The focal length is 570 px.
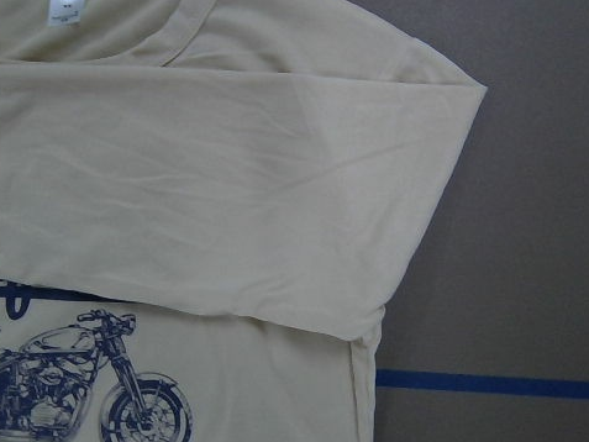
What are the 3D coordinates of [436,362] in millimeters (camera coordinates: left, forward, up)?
(-81, 329, -81)

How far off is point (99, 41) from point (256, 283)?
0.555 feet

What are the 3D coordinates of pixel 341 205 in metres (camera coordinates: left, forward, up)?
(-0.026, 0.327, 0.009)

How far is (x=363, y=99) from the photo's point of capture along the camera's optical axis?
334 millimetres

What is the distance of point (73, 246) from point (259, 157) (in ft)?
0.390

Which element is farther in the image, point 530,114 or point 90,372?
point 530,114

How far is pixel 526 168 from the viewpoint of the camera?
340 millimetres

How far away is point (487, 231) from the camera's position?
0.336 metres

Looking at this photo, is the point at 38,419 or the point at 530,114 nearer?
the point at 38,419

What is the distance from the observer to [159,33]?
0.335 meters

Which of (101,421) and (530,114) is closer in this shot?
(101,421)

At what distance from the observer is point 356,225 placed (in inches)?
12.80

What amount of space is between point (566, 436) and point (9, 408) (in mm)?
318

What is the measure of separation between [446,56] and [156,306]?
0.223 m

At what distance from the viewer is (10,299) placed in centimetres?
31.8

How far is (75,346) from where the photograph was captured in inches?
12.52

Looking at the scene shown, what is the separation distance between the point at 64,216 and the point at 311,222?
0.142 meters

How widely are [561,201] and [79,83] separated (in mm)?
287

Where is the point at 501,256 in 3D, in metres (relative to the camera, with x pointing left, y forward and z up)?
(-0.119, 0.335, -0.020)

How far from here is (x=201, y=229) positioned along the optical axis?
1.066 ft

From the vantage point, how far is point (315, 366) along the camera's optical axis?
32.3 cm
